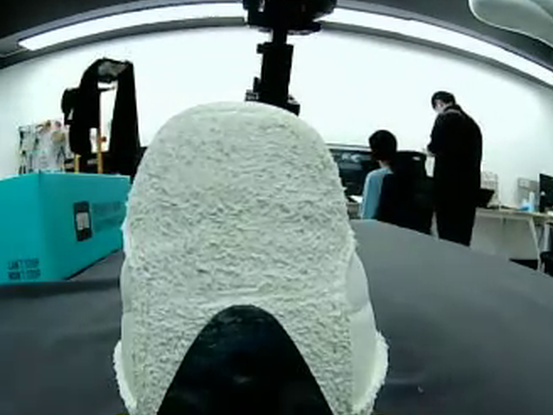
[request] Depth check: which is nearer the camera, pixel [361, 169] or pixel [412, 280]?
[reply] pixel [412, 280]
[request] Depth check: which is nearer the camera, pixel [321, 46] or pixel [339, 238]?
[reply] pixel [339, 238]
[request] Depth check: which is nearer the camera, pixel [83, 157] or pixel [177, 22]?
[reply] pixel [83, 157]
[request] Could you estimate how far pixel [356, 213] is from the camera? Roughly is fine.
[reply] around 2.7 metres
